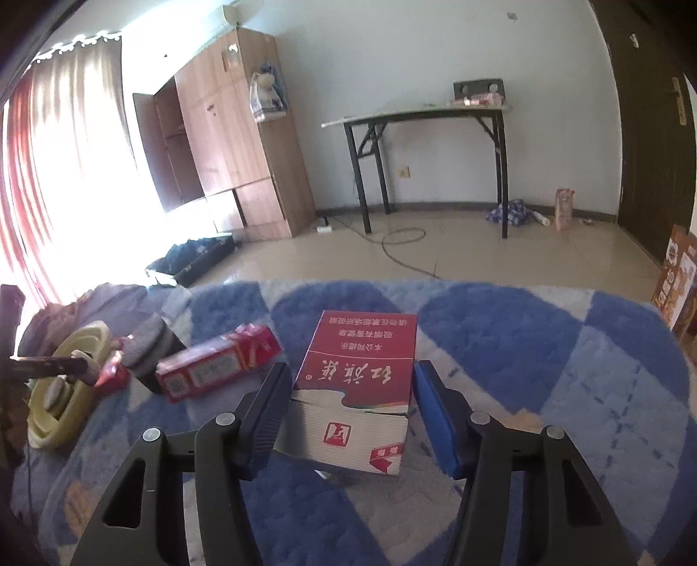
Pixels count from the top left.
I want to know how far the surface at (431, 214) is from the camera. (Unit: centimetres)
178.4 cm
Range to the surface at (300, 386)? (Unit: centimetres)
11.3 cm
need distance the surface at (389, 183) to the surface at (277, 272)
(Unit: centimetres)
104.4 cm
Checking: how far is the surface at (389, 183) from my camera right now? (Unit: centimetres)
185.9 cm
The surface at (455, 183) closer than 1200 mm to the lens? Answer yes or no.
No
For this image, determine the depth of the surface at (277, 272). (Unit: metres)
1.534 m
